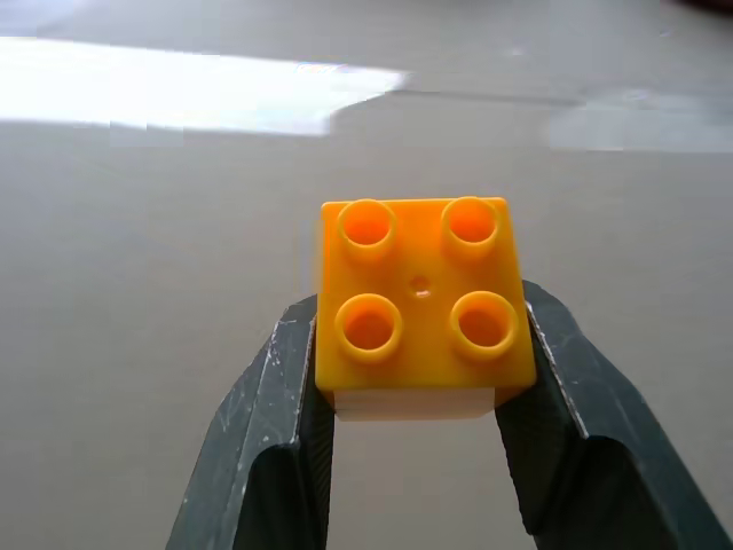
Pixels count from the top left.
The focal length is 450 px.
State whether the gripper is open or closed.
Closed around an object
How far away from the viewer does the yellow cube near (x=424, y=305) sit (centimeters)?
7.2 cm.
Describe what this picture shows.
A dark two-fingered gripper holds a yellow-orange toy brick with a white part beneath it, above a shiny greyish surface with bright reflections.
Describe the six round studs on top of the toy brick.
The brick has four round hollow studs on top, not six.
